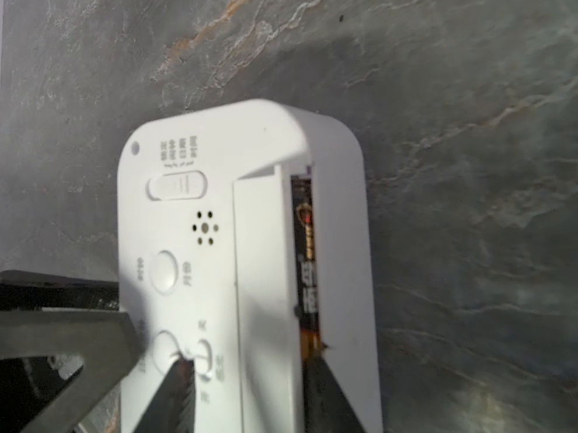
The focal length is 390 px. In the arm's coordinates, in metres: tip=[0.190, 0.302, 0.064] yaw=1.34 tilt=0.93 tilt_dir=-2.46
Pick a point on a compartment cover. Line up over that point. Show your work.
Compartment cover: pixel (261, 275)
Going straight down, the gripper lands at: (263, 377)
Gap right in the picture ≈ -0.002 m
Gap up in the picture ≈ 0.023 m
Picture right, in the arm's axes = (cos(yaw), sin(yaw)) = (cos(1.34), sin(1.34)) = (0.229, 0.973)
Picture up, in the arm's axes = (-sin(yaw), cos(yaw)) = (-0.973, 0.229)
Move = gap right × picture right + gap up × picture up = -0.002 × (0.229, 0.973) + 0.023 × (-0.973, 0.229) = (-0.023, 0.003) m
New position = tip + move = (0.190, 0.302) + (-0.023, 0.003) = (0.167, 0.305) m
Length of the move = √((-0.023)² + 0.003²) = 0.023 m
Already lined up (within 0.02 m)? 0.023 ≥ 0.02, so no
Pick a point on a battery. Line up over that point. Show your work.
Battery: pixel (306, 257)
Going straight down, the gripper lands at: (263, 377)
Gap right in the picture ≈ 0.006 m
Gap up in the picture ≈ 0.028 m
Picture right, in the arm's axes = (cos(yaw), sin(yaw)) = (cos(1.34), sin(1.34)) = (0.229, 0.973)
Picture up, in the arm's axes = (-sin(yaw), cos(yaw)) = (-0.973, 0.229)
Move = gap right × picture right + gap up × picture up = 0.006 × (0.229, 0.973) + 0.028 × (-0.973, 0.229) = (-0.026, 0.012) m
New position = tip + move = (0.190, 0.302) + (-0.026, 0.012) = (0.164, 0.314) m
Length of the move = √((-0.026)² + 0.012²) = 0.029 m
Already lined up (within 0.02 m)? 0.029 ≥ 0.02, so no
